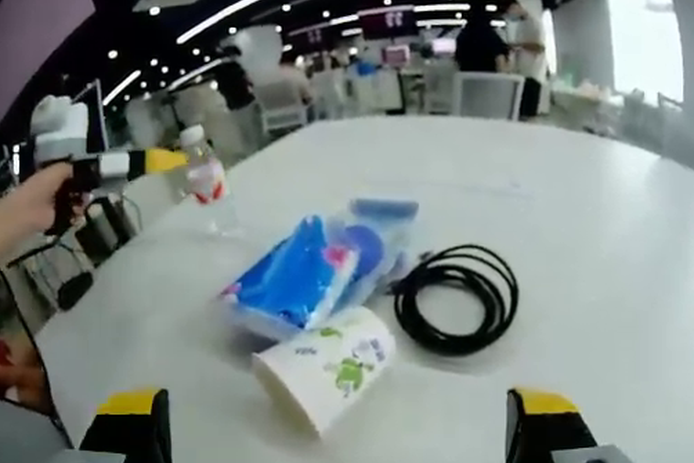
Q1. Looking at this photo, which side of the blue tissue pack holds the bottle at column 208, row 180, right or left?
A1. Left.

Q2. To bring the bottle at column 208, row 180 into the middle of the view after focusing on the blue tissue pack, should I tell the operator to pan left or right?
A2. Left.

Q3. With +z pointing forward from the camera, does the white paper cup have the greater z coordinate compared with the blue tissue pack?
A3. No.

Q4. If this scene were split into depth-ordered layers for compositing, would the layer for the white paper cup sit above the layer for the bottle at column 208, row 180?
A4. Yes.

